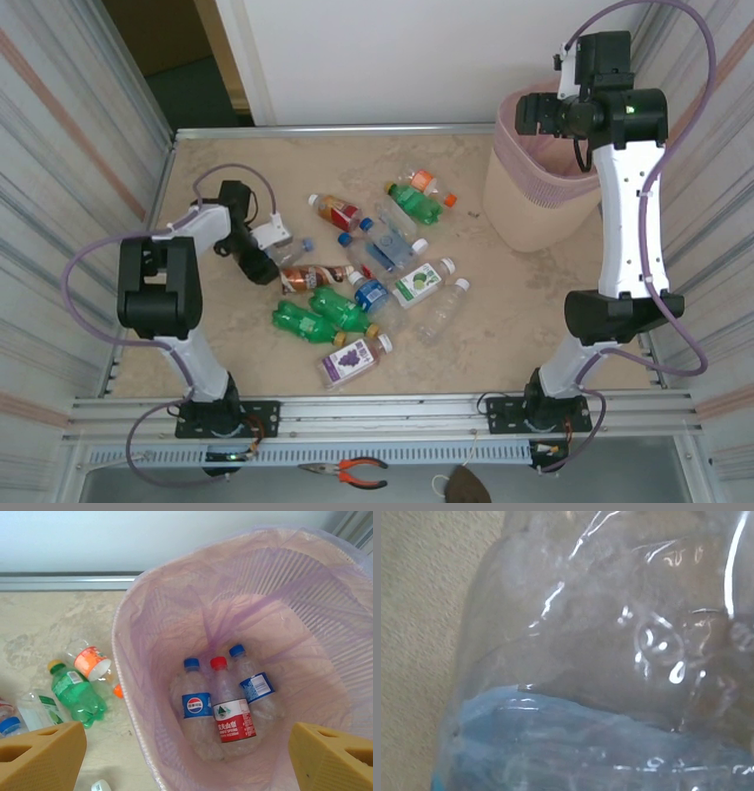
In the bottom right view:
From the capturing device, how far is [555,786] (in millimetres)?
55

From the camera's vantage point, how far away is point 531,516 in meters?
0.084

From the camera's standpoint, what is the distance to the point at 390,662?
97mm

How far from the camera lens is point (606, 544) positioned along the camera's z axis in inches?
3.21

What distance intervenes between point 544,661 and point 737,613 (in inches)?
1.69

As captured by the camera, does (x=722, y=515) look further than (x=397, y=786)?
No

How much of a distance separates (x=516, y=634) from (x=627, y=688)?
0.090 feet

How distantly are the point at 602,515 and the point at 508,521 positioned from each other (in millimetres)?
20

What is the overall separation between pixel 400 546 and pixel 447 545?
1.1cm

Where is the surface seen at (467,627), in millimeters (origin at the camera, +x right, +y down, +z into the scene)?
(-23, -5, 92)

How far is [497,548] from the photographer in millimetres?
87

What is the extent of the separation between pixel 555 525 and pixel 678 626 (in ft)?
0.111

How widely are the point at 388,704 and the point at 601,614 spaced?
5.9 centimetres

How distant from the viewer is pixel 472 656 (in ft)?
0.305

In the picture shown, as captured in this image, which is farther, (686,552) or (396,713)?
(396,713)

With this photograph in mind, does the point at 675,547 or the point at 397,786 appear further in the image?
the point at 397,786

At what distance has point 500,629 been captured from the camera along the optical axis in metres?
0.089

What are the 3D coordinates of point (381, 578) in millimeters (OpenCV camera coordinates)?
(-42, -16, 92)

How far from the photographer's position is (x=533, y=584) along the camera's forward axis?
0.279ft

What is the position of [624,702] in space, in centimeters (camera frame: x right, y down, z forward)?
(1.2, 1.1, 8.3)

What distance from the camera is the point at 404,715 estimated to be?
0.100 metres
